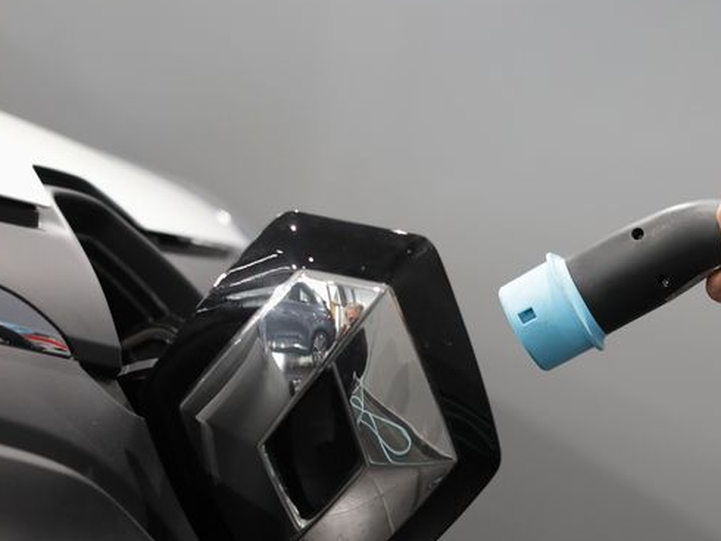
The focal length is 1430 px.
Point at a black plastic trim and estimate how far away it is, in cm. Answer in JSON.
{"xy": [434, 356], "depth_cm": 78.3}
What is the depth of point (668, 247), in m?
0.888
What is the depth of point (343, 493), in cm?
76.9
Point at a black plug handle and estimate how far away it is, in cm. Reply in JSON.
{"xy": [701, 250], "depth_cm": 89.2}
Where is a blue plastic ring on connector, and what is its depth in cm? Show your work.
Position in the image: (551, 313)
Endpoints: (524, 272), (574, 356)
Span in pixels = √((574 - 524)² + (356 - 272)²) = 98 px
True span ≈ 6.0 cm
Depth = focal length × true span / span in pixels = 1430 × 6.0 / 98 = 87.6 cm
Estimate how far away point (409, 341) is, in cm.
77.6
